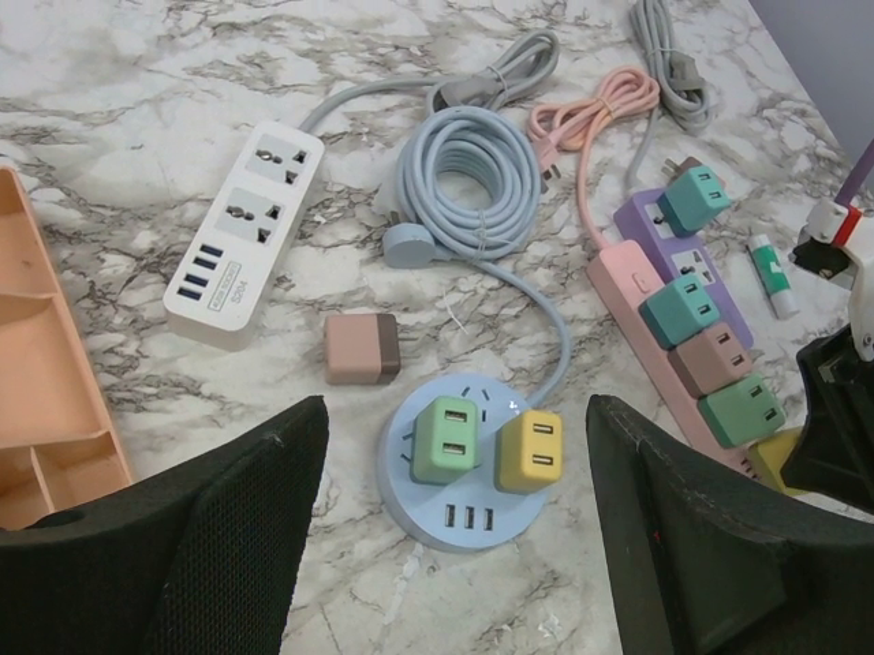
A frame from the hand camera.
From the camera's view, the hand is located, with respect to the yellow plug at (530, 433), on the left.
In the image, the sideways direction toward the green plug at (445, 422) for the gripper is left.
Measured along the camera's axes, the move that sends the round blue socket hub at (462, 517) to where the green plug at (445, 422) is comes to 0.3 in left, 2.4 in up and 1.2 in back.
